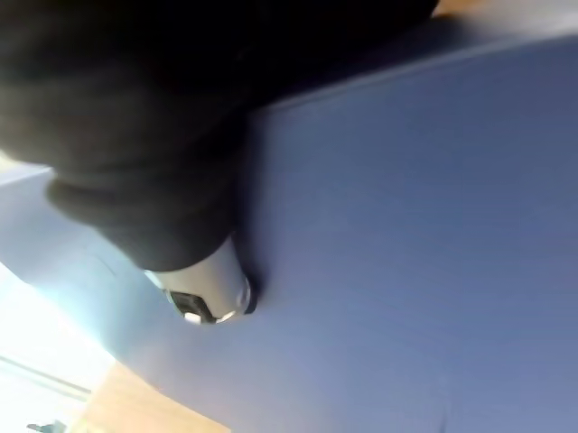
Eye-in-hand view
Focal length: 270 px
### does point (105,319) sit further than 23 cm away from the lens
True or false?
False

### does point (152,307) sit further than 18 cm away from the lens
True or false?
False

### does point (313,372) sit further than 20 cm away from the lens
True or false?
False

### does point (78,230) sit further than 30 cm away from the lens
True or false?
False

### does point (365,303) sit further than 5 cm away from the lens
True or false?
True

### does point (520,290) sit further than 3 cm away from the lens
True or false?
True

